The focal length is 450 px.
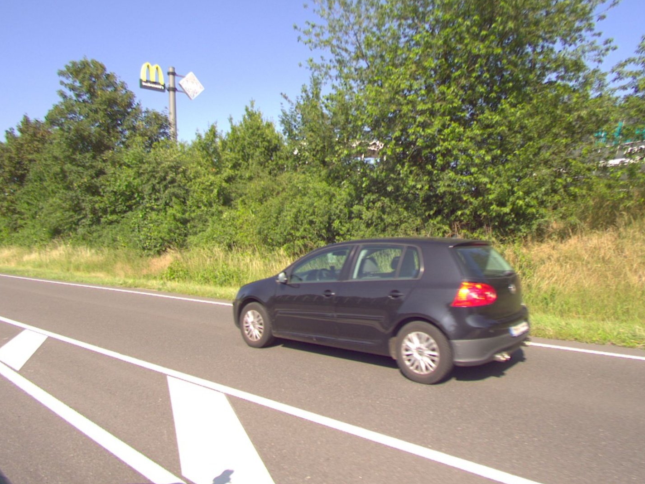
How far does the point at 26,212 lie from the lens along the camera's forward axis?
31.4 m

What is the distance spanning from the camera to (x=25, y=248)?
113 feet

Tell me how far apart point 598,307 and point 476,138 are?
8518 millimetres

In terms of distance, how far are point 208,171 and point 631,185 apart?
51.7ft

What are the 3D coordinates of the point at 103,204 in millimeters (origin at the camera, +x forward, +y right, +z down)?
(23321, -11186, -1897)

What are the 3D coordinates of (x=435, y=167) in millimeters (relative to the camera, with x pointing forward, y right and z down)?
(14425, 3642, -2335)

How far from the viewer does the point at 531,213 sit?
11609 mm

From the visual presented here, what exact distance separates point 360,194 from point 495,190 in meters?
4.23

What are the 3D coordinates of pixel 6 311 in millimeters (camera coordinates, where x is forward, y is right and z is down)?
(10172, -6971, 1476)

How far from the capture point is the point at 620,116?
10860mm

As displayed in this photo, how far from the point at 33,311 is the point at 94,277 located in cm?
1071

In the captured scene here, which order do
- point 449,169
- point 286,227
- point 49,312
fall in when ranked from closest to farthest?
point 49,312
point 449,169
point 286,227

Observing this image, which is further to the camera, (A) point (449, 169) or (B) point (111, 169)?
(B) point (111, 169)

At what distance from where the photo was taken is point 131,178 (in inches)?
879

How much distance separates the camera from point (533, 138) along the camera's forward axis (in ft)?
38.9

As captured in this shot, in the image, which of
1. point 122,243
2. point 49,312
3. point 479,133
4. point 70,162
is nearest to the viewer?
point 49,312

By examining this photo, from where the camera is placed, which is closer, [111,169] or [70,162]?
[111,169]

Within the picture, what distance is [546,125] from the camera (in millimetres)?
10963

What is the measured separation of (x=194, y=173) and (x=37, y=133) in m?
24.2

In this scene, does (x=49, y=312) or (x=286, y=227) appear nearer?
(x=49, y=312)

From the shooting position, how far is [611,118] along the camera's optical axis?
10801 mm

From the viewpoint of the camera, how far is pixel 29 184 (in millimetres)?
32254

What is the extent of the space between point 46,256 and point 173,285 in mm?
19580
